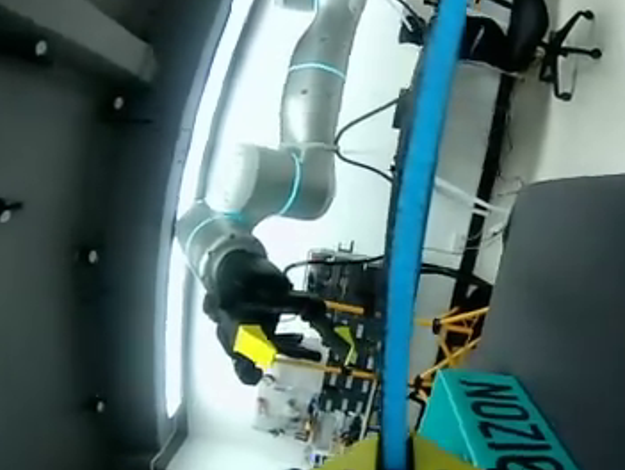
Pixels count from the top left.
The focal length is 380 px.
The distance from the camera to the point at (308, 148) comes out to 1.9 feet.
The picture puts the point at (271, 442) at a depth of 11.2 feet.
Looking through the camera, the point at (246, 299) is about 1.2 feet away.
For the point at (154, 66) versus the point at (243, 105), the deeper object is the point at (243, 105).
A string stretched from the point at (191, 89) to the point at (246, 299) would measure 9.7 feet.
